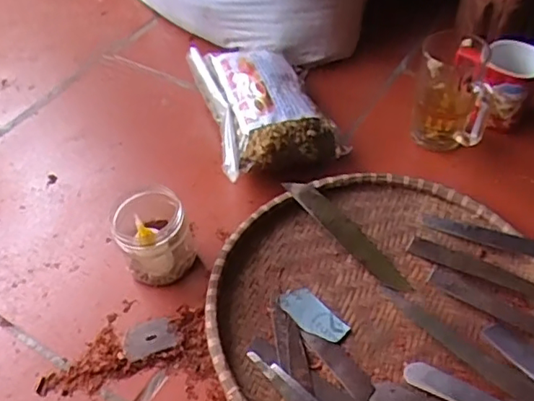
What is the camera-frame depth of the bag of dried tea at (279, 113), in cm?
73.6
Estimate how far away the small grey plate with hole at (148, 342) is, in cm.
55.1
